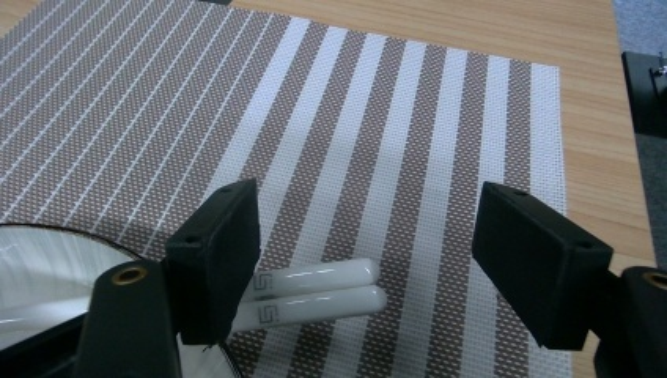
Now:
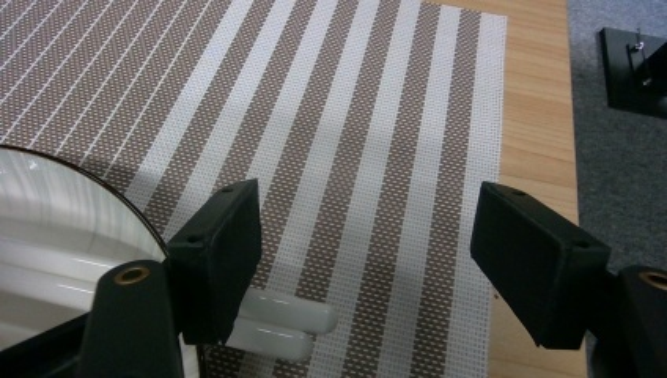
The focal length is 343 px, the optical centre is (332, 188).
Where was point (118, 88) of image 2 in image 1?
[166, 138]
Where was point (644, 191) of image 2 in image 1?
out of view
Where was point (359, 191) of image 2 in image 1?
[417, 256]
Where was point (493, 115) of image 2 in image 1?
[552, 174]
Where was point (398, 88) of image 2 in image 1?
[452, 143]
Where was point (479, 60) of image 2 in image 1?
[534, 113]
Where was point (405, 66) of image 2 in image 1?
[457, 119]
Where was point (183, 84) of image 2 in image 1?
[231, 134]
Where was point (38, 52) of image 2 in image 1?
[88, 99]
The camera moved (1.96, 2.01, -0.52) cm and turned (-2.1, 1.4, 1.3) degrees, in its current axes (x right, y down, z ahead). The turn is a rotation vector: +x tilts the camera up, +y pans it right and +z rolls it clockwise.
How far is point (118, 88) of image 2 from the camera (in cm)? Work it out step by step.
In image 1: (166, 138)
Lens distortion: small
With the camera's turn undone = (166, 138) rotated by (2.1, -1.4, -1.3) degrees = (153, 128)
Disparity in y = 128 - 88 = 40 px
Pixels from centre = 128 - 188 = -60 px
Depth = (focal length * move down - pixels from centre * move ahead) / disparity = (343 * 2.01 - (-60) * (-0.52)) / 40 = (689.43 - 31.2) / 40 = 658.23 / 40 = 16.5 cm
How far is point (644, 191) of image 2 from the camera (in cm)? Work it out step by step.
In image 1: out of view, so can't triangulate
Depth by eye ~ 82.8 cm
